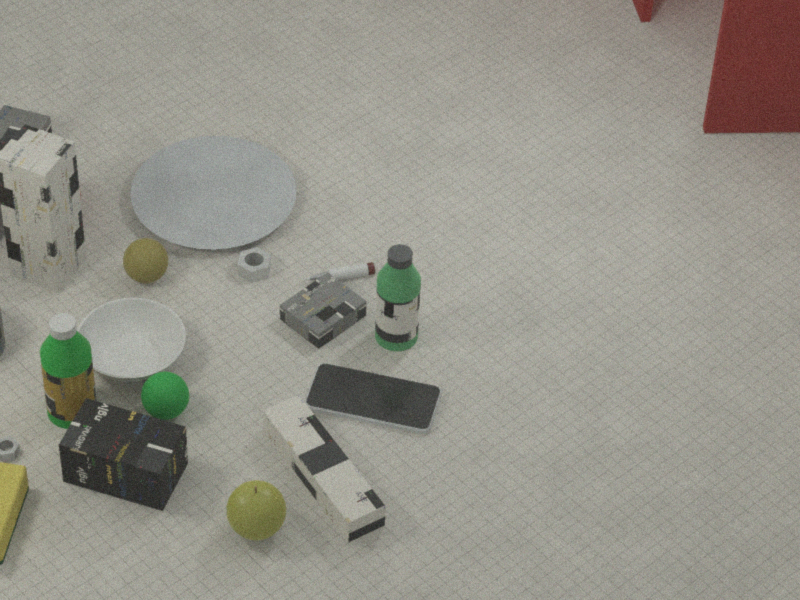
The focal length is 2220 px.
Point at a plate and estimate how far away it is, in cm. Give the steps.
Pixel: (213, 192)
Edges: (130, 192), (295, 192)
Span in the image = 295 - 130 = 165 px
Actual span ~ 21.3 cm
Depth = focal length * actual span / span in the image = 2220 * 21.3 / 165 = 286.6 cm
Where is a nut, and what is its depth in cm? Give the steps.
Pixel: (254, 271)
Edges: (238, 265), (270, 265)
Span in the image = 270 - 238 = 32 px
Actual span ~ 4.0 cm
Depth = focal length * actual span / span in the image = 2220 * 4.0 / 32 = 277.5 cm
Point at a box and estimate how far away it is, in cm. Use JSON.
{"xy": [41, 208], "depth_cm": 266.4}
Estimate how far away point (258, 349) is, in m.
2.710
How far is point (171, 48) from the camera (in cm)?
310.0
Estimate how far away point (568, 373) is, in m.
2.699
